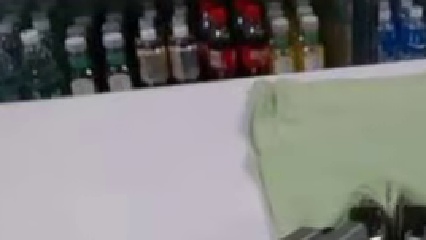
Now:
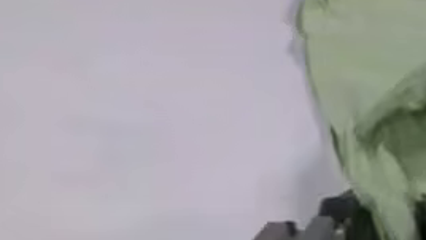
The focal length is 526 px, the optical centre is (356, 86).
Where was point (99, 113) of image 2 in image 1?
out of view
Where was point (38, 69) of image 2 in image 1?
[4, 235]
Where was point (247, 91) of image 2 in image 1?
[210, 218]
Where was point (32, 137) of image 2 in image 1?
out of view
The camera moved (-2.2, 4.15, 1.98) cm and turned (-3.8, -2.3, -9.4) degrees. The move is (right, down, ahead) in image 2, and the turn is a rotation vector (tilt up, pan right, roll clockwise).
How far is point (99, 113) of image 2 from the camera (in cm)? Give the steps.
Match in image 1: out of view, so can't triangulate
Estimated depth ≈ 26.7 cm
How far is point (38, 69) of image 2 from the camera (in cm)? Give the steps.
Match in image 1: (4, 235)
Lens distortion: too large to triangulate
Estimated depth ≈ 28.9 cm
